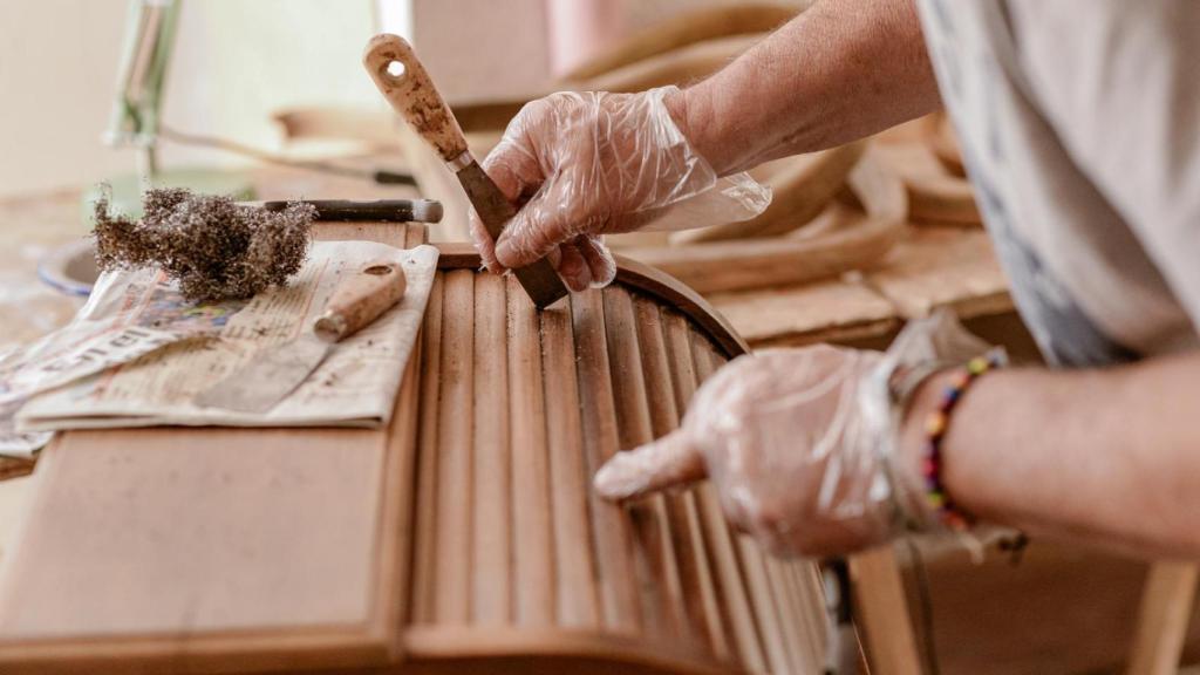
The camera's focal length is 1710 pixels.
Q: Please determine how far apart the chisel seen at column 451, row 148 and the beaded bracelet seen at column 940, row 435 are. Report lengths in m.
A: 0.403 meters.
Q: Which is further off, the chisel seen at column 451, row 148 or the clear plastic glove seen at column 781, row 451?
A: The chisel.
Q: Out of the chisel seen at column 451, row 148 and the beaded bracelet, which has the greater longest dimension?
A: The chisel.
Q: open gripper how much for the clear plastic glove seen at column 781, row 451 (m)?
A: 0.109 meters.
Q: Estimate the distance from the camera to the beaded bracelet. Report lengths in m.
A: 0.894 meters.
